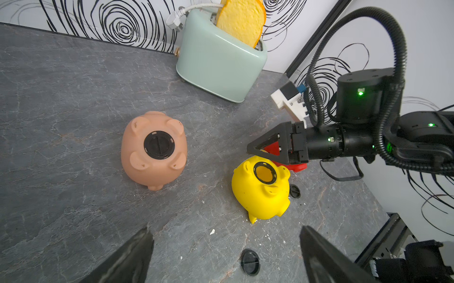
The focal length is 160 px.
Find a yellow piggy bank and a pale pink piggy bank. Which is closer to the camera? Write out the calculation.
Yellow piggy bank: pixel (261, 189), depth: about 27.8 cm
Pale pink piggy bank: pixel (153, 149), depth: about 23.8 cm
Comparison: 23.8 < 27.8
Closer: pale pink piggy bank
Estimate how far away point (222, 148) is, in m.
0.410
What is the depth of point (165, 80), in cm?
45.3
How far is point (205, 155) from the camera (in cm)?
37.8
